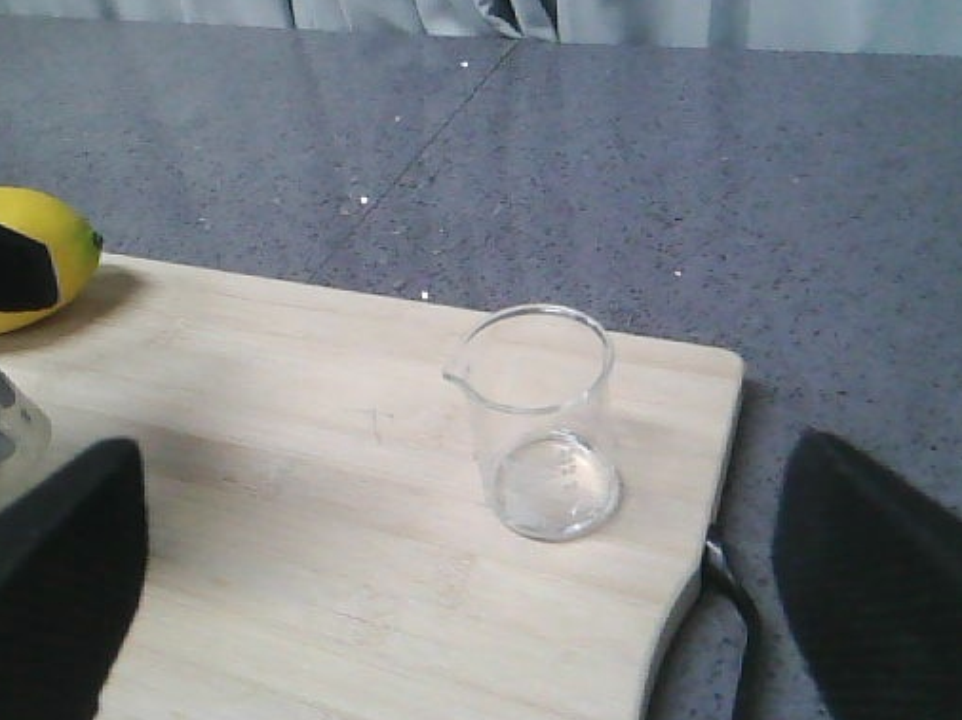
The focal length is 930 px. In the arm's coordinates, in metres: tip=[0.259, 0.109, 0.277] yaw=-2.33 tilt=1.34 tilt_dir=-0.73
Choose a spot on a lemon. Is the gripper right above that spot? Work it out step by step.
Lemon: pixel (33, 211)
Going straight down, the gripper lands: below the image
Gap right in the image ≈ -0.202 m
Gap up in the image ≈ 0.268 m
Image right, in the arm's axes = (cos(yaw), sin(yaw)) = (cos(-2.33), sin(-2.33)) = (-0.688, -0.725)
Image up, in the arm's axes = (-sin(yaw), cos(yaw)) = (0.725, -0.688)
Move = gap right * image right + gap up * image up = -0.202 * (-0.688, -0.725) + 0.268 * (0.725, -0.688) = (0.333, -0.038) m
New position = tip + move = (0.259, 0.109) + (0.333, -0.038) = (0.592, 0.071) m
Distance to move = sqrt(0.333^2 + (-0.038)^2) = 0.335 m
Lined up (within 0.02 m)? 0.335 >= 0.02, so no
